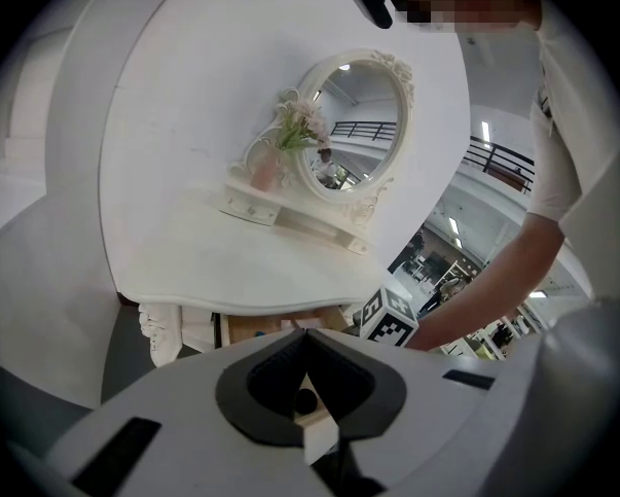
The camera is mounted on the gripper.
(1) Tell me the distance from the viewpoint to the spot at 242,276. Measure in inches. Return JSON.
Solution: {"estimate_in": 10.5}
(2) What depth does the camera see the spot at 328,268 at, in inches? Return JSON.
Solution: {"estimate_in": 18.7}
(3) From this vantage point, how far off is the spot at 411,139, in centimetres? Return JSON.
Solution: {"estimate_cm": 61.2}
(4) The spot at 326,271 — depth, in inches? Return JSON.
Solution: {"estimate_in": 17.7}
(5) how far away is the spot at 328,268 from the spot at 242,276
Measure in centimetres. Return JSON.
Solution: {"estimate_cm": 27.6}
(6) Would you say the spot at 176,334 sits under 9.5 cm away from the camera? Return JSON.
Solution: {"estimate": false}
